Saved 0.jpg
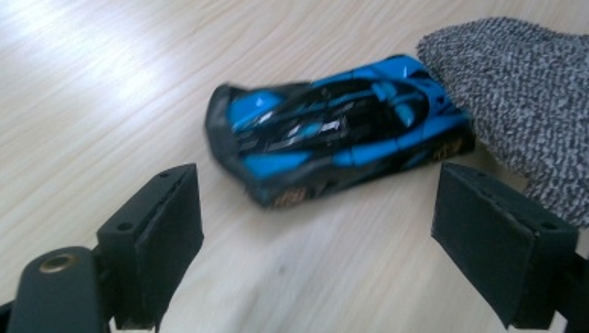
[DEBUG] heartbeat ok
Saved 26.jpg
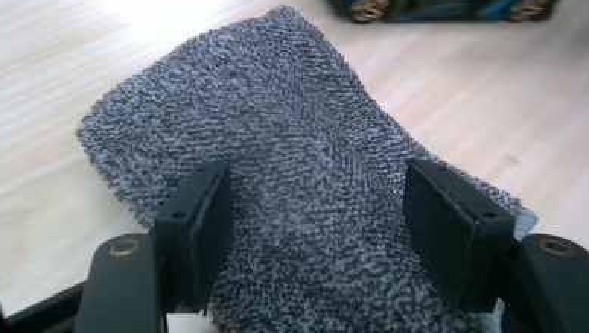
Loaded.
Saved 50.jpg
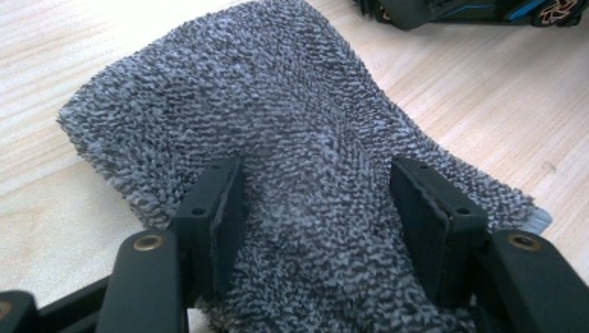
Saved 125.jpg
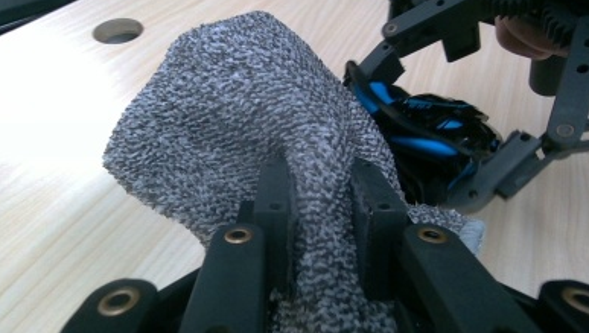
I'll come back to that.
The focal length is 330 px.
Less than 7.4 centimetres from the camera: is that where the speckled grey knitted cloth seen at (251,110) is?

No

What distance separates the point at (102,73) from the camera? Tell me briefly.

About 29.2 centimetres.

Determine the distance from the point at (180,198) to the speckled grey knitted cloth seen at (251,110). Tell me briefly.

Estimated: 3.7 centimetres.

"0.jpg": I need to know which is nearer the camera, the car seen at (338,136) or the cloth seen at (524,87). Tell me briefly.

Going with the cloth.

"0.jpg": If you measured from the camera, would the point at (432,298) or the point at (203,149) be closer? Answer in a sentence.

I'd say the point at (432,298).

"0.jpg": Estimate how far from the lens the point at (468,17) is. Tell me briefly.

26.6 centimetres.

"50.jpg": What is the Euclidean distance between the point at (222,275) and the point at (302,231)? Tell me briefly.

Looks like 2.2 centimetres.

